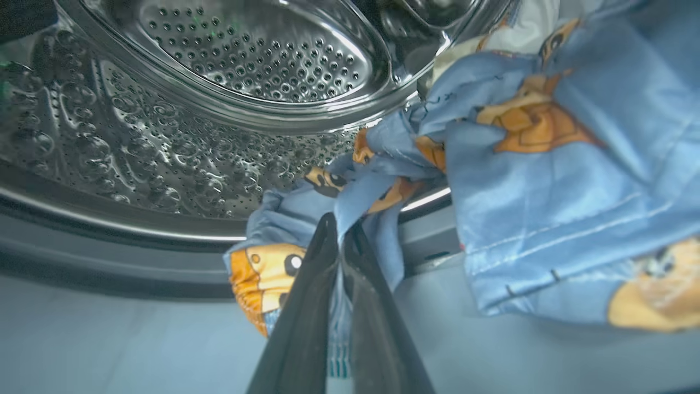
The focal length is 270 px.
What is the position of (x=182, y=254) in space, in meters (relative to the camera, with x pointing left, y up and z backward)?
(0.087, -0.034, -0.137)

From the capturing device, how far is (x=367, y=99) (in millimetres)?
389

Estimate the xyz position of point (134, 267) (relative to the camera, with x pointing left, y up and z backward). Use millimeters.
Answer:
(103, -37, -124)

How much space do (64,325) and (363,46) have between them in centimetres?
36.7

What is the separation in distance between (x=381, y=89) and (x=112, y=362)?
379 mm

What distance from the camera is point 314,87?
381 mm

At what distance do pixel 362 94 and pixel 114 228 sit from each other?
332mm

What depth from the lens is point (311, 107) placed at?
15.58 inches

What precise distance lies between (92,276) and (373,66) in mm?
354

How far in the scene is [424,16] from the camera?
31.1 centimetres

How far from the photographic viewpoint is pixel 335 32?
33.3cm

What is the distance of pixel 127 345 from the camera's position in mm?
102

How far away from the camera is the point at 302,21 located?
325mm

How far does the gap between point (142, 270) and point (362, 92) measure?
338 mm

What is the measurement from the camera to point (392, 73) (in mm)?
365

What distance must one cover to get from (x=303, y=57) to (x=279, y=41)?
35 millimetres

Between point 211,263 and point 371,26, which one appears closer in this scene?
point 211,263

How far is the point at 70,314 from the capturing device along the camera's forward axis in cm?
10.0

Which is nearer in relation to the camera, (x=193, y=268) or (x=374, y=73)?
(x=193, y=268)

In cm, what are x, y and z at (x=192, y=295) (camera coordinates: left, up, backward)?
(7.5, -5.1, -12.6)
